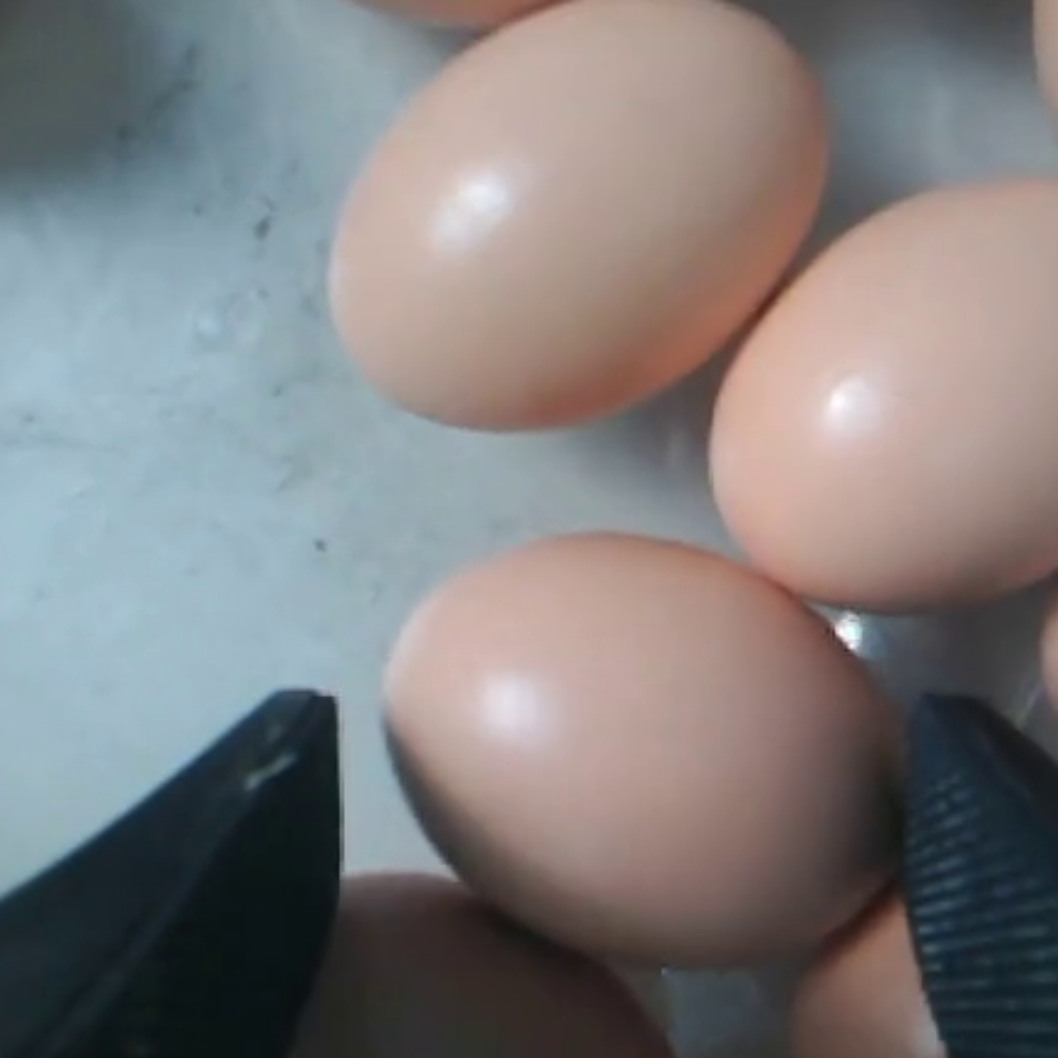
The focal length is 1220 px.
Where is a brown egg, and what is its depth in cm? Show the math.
Pixel: (645, 751)
Edges: (395, 750), (895, 750)
Size in pixels = 895 − 395 = 500 px
Actual size ≈ 5.0 cm
Distance = focal length × actual size / size in pixels = 1220 × 5.0 / 500 = 12.2 cm
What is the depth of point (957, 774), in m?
0.104
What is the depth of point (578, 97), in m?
0.119
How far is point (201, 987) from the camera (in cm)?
8.4
